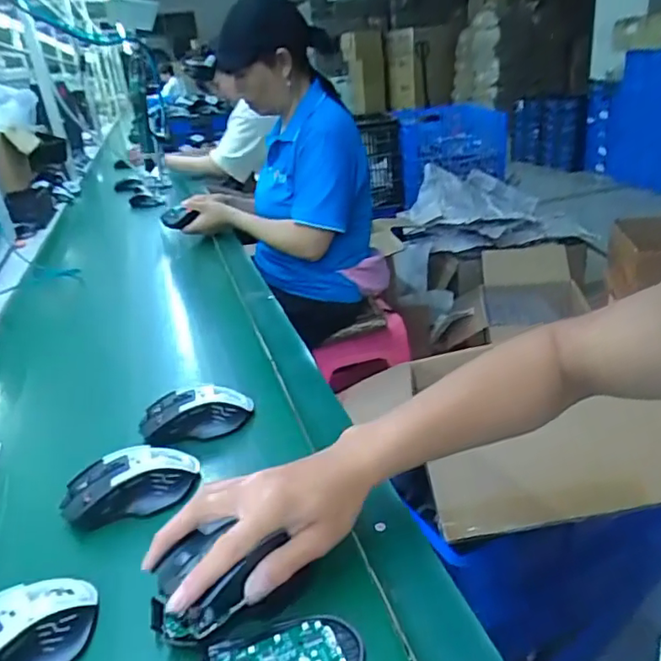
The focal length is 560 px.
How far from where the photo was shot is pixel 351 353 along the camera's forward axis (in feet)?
4.493

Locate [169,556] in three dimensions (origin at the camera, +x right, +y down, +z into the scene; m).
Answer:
(-0.111, 0.155, 0.388)

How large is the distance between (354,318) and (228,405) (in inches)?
30.94

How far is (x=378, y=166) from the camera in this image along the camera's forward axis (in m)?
2.527

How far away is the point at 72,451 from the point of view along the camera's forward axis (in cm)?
146.7

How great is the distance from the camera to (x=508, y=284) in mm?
1888

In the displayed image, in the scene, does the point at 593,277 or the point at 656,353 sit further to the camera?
the point at 593,277

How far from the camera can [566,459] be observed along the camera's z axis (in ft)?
2.425

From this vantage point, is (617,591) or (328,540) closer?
(328,540)

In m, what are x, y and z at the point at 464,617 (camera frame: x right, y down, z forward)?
(0.089, 0.191, 0.376)

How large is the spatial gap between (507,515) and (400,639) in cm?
41.4

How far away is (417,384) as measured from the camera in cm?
105.2

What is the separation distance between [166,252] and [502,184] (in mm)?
1649

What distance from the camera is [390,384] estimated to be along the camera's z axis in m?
1.062

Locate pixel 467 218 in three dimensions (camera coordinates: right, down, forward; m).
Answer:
(0.543, -0.443, 2.234)

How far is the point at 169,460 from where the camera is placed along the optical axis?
0.520 metres

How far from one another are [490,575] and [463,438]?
0.463 m

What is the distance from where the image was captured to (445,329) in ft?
5.770

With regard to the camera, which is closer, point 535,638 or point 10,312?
point 535,638

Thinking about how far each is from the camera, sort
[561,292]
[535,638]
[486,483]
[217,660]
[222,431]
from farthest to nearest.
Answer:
[561,292] → [535,638] → [486,483] → [222,431] → [217,660]

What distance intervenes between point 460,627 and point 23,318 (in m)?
1.182

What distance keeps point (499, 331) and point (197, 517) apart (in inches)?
54.05

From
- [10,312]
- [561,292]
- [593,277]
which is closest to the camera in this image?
[10,312]
